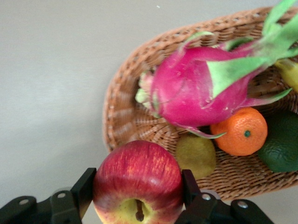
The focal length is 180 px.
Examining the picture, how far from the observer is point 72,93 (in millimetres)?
302

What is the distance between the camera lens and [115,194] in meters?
0.12

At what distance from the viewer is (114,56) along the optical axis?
29.0 cm

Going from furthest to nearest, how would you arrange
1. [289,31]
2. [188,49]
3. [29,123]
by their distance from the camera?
[29,123], [188,49], [289,31]

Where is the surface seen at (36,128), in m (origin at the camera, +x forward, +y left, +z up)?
(0.315, 0.200, -0.025)

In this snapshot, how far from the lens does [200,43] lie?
0.730 ft

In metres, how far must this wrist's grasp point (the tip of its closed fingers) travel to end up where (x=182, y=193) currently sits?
0.05

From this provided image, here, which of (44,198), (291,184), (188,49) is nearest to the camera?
(188,49)

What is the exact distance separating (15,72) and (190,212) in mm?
345

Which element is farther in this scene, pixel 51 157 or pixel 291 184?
pixel 51 157

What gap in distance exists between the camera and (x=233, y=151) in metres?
0.24

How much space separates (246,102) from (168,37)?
0.12 metres

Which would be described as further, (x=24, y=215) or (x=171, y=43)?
(x=171, y=43)

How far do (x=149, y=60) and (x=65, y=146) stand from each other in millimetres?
215

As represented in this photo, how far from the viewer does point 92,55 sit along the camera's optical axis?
0.29 meters

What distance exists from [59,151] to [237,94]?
0.30m

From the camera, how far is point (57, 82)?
300 mm

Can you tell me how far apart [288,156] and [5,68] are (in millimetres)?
447

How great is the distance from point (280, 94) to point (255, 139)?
0.211 feet

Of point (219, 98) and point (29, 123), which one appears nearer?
point (219, 98)

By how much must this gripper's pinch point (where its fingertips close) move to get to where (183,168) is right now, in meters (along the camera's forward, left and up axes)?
(0.100, -0.058, -0.017)

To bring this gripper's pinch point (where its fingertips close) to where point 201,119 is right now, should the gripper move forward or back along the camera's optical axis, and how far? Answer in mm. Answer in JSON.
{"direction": "forward", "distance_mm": 41}

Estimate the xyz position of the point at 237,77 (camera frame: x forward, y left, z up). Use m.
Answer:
(0.165, -0.080, 0.034)

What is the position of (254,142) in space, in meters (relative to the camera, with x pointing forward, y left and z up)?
(0.231, -0.134, -0.036)

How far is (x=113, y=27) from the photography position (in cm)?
28.2

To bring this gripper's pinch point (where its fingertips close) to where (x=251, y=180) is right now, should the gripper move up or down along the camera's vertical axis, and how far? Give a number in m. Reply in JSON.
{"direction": "down", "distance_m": 0.036}

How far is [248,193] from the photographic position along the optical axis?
0.26 metres
